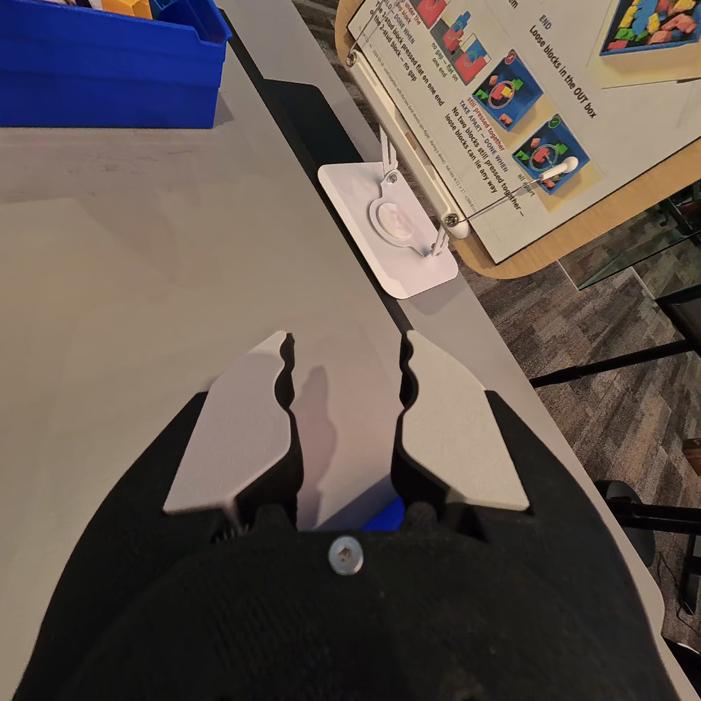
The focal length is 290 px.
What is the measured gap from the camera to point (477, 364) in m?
0.423

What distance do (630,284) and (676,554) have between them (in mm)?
2260

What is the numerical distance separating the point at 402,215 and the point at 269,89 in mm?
268

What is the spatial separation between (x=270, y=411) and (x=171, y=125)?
16.21 inches

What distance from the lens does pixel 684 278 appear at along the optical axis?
3.550m

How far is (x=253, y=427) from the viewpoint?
80mm

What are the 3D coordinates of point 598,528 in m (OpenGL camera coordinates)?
(0.049, -0.035, -0.058)

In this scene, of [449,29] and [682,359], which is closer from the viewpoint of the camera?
[449,29]

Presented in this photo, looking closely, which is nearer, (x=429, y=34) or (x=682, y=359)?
(x=429, y=34)

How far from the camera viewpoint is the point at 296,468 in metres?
0.076

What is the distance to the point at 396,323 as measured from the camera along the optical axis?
1.258 feet

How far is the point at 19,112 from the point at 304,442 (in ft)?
1.272

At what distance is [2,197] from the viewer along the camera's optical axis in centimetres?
24.5

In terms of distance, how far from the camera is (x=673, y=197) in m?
4.266

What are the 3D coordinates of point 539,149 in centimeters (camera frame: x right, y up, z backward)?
(15.1, 16.1, -23.5)

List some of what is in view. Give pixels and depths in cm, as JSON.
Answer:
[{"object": "tilted instruction board", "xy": [531, 95], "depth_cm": 23.0}, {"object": "bin", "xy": [106, 75], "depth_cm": 26.3}, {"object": "bare grey table", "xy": [151, 265], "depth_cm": 27.8}]

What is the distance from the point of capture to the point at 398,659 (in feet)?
0.130

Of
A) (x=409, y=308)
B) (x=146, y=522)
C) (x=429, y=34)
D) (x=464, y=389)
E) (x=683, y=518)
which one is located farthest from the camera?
(x=683, y=518)
